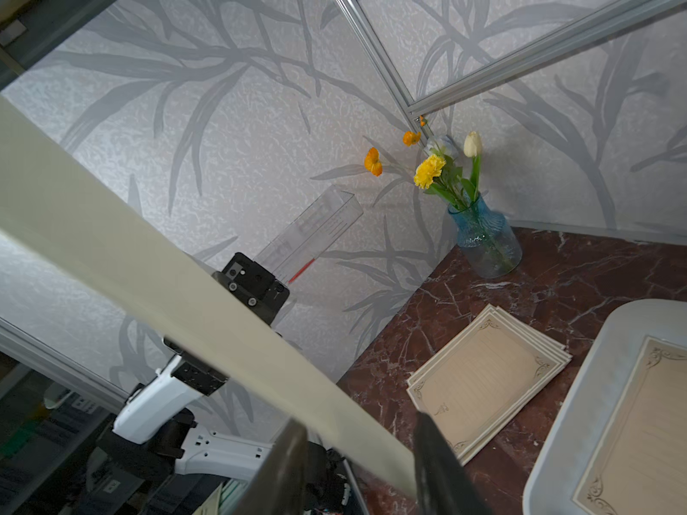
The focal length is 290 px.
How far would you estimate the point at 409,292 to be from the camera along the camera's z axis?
0.950 m

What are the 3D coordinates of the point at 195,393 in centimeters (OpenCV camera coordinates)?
(-19.1, 16.5, 38.6)

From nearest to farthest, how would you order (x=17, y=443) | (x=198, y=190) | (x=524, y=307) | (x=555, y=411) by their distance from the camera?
(x=555, y=411) < (x=524, y=307) < (x=198, y=190) < (x=17, y=443)

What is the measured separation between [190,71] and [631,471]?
989 mm

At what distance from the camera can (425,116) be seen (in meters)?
0.797

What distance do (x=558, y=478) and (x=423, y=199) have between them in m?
0.691

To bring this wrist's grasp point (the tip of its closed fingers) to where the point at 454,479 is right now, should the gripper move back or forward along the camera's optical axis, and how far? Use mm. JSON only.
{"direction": "back", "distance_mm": 30}

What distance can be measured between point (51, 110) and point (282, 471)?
32.54 inches

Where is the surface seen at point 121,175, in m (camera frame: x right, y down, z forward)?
(-0.476, -0.165, 0.652)

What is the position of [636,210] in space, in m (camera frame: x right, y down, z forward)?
(0.576, -0.086, 0.538)

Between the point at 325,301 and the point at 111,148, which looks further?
the point at 325,301

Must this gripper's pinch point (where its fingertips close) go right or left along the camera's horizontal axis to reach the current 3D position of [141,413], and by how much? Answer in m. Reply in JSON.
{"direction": "left", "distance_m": 0.284}

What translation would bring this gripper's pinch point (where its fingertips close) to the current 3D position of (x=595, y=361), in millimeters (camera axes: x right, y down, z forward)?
(361, 89, 305)

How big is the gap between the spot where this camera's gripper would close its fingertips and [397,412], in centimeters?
62.0

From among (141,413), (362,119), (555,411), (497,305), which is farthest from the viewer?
(362,119)

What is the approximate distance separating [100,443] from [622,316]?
785 millimetres

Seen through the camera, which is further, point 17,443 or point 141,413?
point 17,443

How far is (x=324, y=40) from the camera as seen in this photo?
0.725 metres

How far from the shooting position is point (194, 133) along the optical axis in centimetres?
67.8

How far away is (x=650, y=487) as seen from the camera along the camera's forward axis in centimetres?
32.6

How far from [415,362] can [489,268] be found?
286mm

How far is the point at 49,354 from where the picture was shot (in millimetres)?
661

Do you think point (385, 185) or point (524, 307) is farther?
point (385, 185)

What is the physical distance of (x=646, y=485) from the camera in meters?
0.330

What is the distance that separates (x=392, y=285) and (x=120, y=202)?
2.919 feet

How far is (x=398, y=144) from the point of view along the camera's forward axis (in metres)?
0.839

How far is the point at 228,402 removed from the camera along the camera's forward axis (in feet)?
2.683
